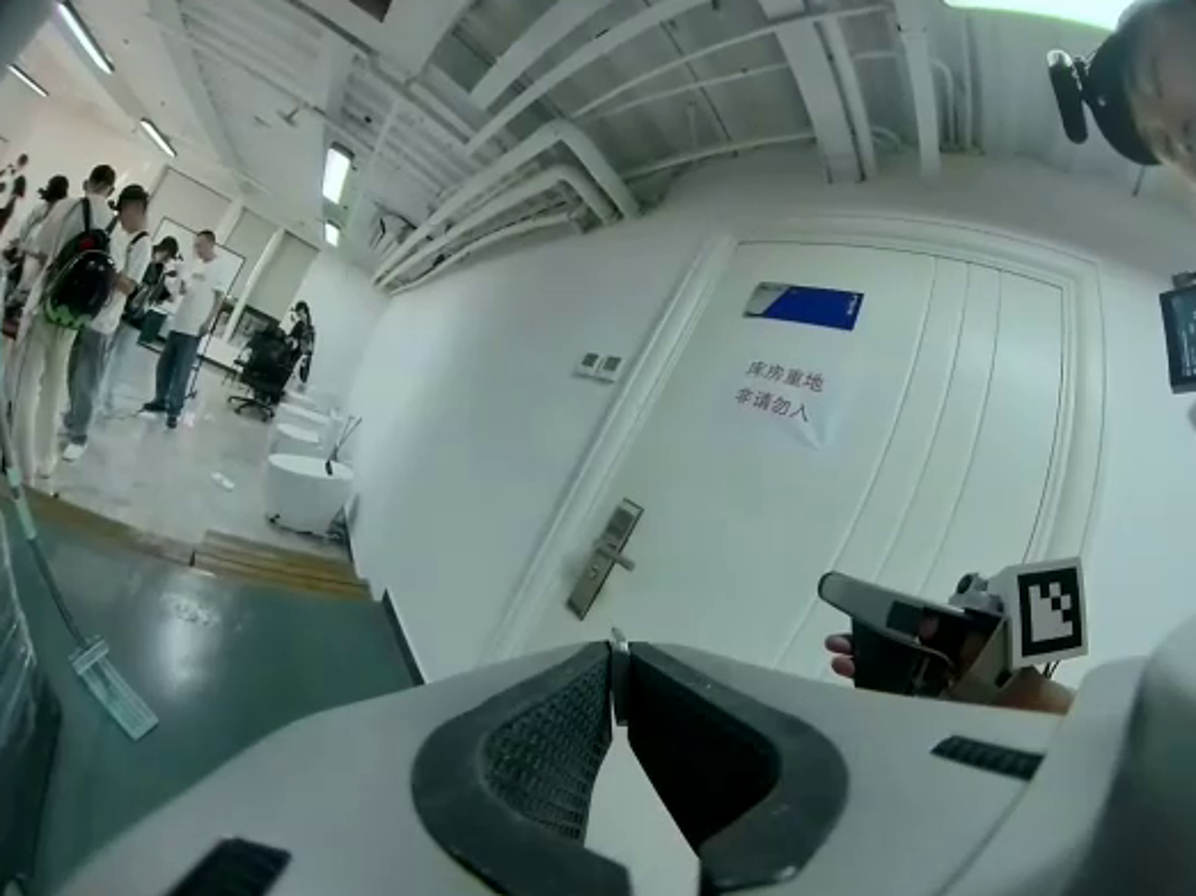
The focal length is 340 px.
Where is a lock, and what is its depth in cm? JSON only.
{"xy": [608, 553], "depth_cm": 87.0}
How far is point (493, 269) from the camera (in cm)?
218.2
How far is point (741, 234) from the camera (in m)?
0.937
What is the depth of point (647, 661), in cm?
9.1
